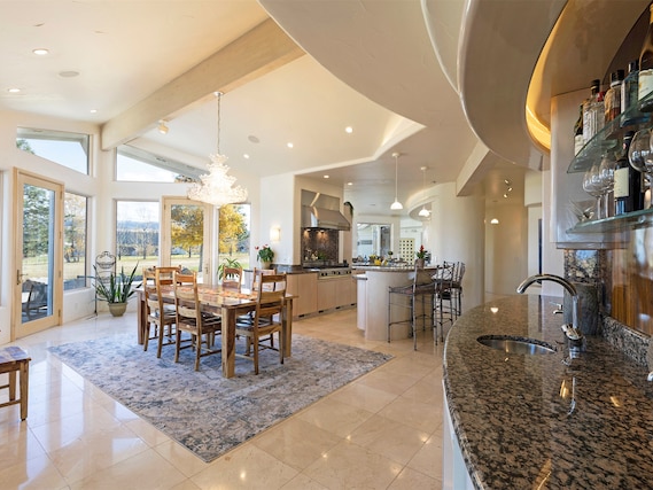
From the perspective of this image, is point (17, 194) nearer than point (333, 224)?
Yes

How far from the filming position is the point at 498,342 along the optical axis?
184cm

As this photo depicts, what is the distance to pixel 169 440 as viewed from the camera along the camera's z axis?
8.04 ft

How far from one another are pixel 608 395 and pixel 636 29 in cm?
136

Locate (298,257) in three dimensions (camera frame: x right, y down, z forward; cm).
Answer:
(-59, 26, 723)

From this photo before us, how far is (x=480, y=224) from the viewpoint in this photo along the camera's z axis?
312 inches

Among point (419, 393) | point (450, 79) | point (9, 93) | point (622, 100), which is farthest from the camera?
point (9, 93)

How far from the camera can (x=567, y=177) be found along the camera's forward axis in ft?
5.66

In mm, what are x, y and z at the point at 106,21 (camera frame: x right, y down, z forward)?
(-1965, -1992, 3014)

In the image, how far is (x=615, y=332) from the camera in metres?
1.59

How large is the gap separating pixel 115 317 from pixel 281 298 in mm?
4378

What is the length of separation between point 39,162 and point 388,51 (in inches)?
229

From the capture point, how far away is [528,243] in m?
10.2

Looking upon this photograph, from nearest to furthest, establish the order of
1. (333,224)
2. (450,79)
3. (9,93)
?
(450,79), (9,93), (333,224)

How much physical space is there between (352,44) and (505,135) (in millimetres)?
1069

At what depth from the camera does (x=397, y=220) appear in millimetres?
15299

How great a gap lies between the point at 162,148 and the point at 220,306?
5.36 metres

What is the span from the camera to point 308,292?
6935 mm

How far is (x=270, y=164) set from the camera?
706cm

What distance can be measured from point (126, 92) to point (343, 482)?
5.43 m

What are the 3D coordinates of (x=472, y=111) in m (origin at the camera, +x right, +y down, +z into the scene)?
(0.68, -0.62, 1.67)

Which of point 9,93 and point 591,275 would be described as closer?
point 591,275

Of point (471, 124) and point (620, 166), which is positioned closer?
point (620, 166)
